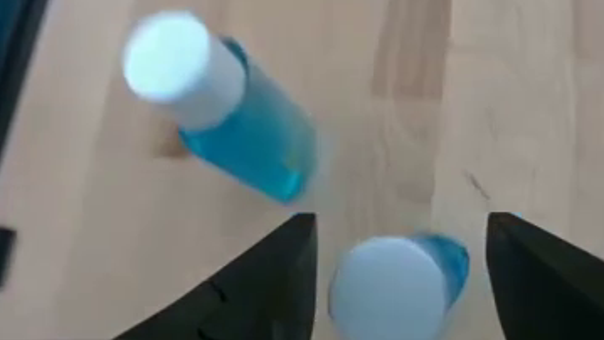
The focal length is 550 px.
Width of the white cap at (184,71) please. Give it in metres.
0.021 m
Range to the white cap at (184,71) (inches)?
4.9 in
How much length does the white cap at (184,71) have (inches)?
1.2 in
